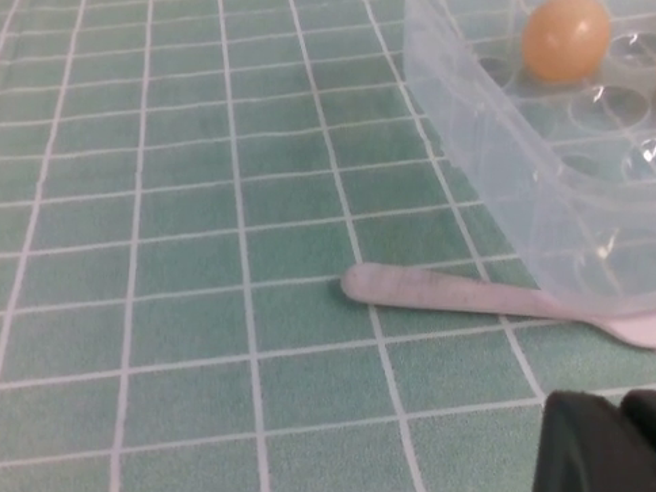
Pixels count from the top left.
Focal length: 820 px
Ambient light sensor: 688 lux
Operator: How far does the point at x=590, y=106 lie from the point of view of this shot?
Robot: Around 0.406 m.
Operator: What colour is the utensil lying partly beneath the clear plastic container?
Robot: The utensil is pink.
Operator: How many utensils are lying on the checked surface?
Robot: Just one.
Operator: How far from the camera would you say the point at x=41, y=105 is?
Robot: 0.466 m.
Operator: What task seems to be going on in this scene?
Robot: The robot seems to be handling items on a tabletop, perhaps picking up the utensil or the egg.
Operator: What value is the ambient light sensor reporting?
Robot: 688 lux
